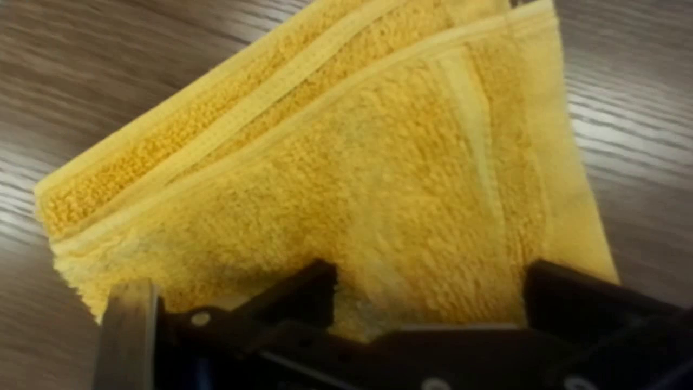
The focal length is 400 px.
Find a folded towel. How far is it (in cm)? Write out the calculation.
Position in the image: (412, 178)
Edge pixels: (35, 201), (577, 147)
Size in pixels = √((577 − 35)² + (201 − 147)²) = 545 px
Physical size ≈ 18.3 cm
Distance = focal length × physical size ÷ size in pixels = 400 × 18.3 ÷ 545 = 13.4 cm
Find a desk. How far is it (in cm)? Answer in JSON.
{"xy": [639, 135], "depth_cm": 13.3}
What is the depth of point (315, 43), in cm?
12.9
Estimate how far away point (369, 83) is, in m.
0.13
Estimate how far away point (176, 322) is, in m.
0.10
